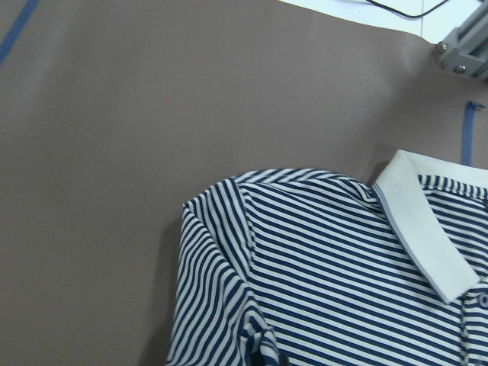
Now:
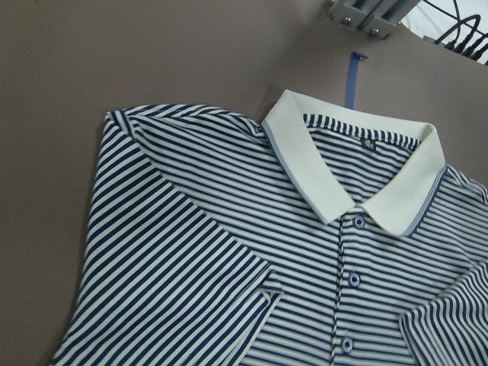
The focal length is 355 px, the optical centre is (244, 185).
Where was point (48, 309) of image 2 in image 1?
out of view
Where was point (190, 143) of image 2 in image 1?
[297, 210]
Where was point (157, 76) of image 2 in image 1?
[263, 139]
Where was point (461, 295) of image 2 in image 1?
out of view
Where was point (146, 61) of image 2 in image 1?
[252, 124]
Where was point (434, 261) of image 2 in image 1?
out of view
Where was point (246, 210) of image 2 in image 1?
[357, 284]
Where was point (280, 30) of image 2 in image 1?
[387, 83]
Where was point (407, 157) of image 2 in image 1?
out of view
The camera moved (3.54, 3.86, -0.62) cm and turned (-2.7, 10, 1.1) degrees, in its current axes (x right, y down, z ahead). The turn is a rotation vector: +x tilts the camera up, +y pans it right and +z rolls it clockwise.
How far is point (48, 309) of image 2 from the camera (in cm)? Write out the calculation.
In image 1: out of view, so can't triangulate
Estimated depth ~ 22.3 cm
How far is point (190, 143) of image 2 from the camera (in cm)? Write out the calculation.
In image 1: (297, 210)
Lens distortion: small
Corrected for the turn = (297, 210) rotated by (2.7, -10, -1.1) degrees = (235, 193)
Shift in y = 193 - 143 = 50 px
Pixels from centre = 193 - 185 = 8 px
Depth = (focal length * move down - pixels from centre * move ahead) / shift = (355 * 3.86 - 8 * (-0.62)) / 50 = (1370.3 - (-4.96)) / 50 = 1375.26 / 50 = 27.5 cm
